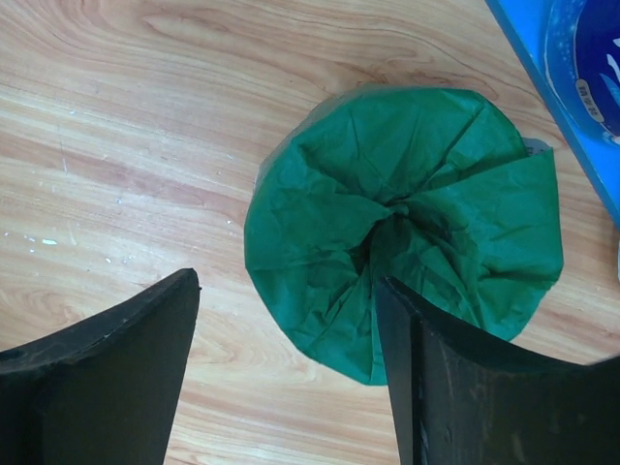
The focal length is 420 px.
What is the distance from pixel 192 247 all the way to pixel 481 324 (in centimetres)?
18.0

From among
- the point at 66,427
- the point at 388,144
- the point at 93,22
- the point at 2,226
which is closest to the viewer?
the point at 66,427

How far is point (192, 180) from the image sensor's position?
25.3 centimetres

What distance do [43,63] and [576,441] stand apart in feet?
0.939

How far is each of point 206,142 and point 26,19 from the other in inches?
4.65

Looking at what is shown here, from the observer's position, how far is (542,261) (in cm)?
14.8

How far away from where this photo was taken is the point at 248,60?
23.5cm

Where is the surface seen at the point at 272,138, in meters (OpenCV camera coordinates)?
(-0.022, -0.056, 0.247)

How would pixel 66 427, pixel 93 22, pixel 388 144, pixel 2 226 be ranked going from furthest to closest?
1. pixel 2 226
2. pixel 93 22
3. pixel 388 144
4. pixel 66 427

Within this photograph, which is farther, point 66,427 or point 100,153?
point 100,153

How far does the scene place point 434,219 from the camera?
14.9 cm

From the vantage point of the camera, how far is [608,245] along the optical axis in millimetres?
273

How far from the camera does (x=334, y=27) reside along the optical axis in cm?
23.2

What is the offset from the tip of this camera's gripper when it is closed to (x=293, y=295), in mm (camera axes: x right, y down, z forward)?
(3, 6, 2)

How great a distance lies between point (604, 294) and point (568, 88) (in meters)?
0.149

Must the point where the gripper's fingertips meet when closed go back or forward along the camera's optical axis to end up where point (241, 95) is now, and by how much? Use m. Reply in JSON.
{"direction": "forward", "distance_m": 0.091}

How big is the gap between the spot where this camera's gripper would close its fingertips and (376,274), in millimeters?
34

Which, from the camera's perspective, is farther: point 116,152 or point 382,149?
point 116,152

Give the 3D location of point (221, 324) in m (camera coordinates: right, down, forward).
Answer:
(-0.060, 0.062, 0.279)

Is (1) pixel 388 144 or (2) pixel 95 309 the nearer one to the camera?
(1) pixel 388 144

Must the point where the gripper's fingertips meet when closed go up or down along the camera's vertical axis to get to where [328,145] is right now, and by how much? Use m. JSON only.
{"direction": "up", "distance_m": 0.046}

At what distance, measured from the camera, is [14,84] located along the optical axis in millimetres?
234

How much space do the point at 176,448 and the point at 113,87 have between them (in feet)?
0.830

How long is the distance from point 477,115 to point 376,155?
36 mm

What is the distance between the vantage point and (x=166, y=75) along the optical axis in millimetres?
236

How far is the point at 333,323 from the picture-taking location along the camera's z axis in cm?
15.4

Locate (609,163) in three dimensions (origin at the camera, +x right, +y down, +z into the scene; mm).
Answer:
(177, -41, 246)
